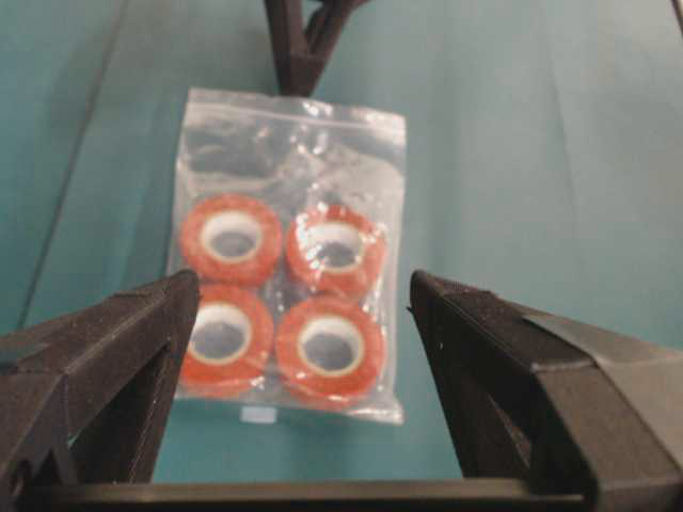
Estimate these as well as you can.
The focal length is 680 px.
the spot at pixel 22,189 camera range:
0.398 metres
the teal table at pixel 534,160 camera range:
0.462 metres
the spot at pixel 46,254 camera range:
0.375 metres
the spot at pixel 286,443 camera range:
0.334 metres
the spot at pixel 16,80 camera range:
0.446 metres
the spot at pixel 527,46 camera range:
0.533 metres
